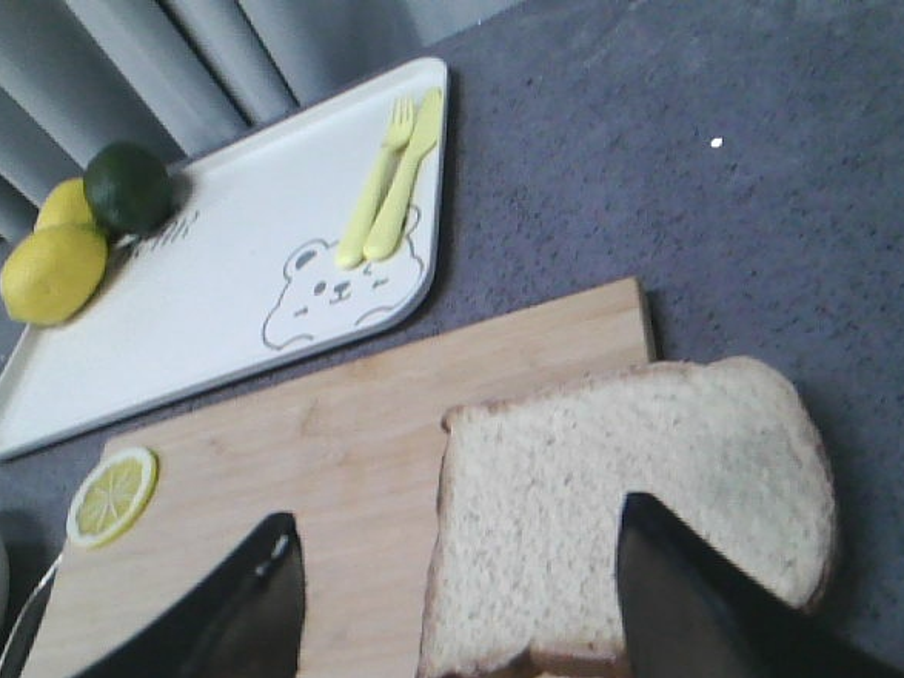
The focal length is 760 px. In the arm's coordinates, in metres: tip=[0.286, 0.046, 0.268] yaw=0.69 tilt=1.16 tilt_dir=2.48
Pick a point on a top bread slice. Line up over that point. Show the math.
Top bread slice: pixel (718, 438)
Spot straight below the gripper: below the image
Error right in the image ≈ 0.030 m
Error up in the image ≈ 0.096 m
Image right, in the arm's axes = (cos(yaw), sin(yaw)) = (cos(0.69), sin(0.69)) = (0.771, 0.637)
Image up, in the arm's axes = (-sin(yaw), cos(yaw)) = (-0.637, 0.771)
Move = error right × image right + error up × image up = 0.030 × (0.771, 0.637) + 0.096 × (-0.637, 0.771) = (-0.038, 0.093) m
New position = tip + move = (0.286, 0.046) + (-0.038, 0.093) = (0.248, 0.139) m
Length of the move = √((-0.038)² + 0.093²) = 0.100 m
Lined up to begin with (within 0.02 m)? 0.100 ≥ 0.02, so no
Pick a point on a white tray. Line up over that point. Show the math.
White tray: pixel (234, 293)
Spot straight below the gripper: below the image
Error right in the image ≈ -0.250 m
Error up in the image ≈ 0.331 m
Image right, in the arm's axes = (cos(yaw), sin(yaw)) = (cos(0.69), sin(0.69)) = (0.771, 0.637)
Image up, in the arm's axes = (-sin(yaw), cos(yaw)) = (-0.637, 0.771)
Move = error right × image right + error up × image up = -0.250 × (0.771, 0.637) + 0.331 × (-0.637, 0.771) = (-0.404, 0.096) m
New position = tip + move = (0.286, 0.046) + (-0.404, 0.096) = (-0.118, 0.142) m
Length of the move = √((-0.404)² + 0.096²) = 0.415 m
Lined up to begin with (within 0.02 m)? 0.415 ≥ 0.02, so no
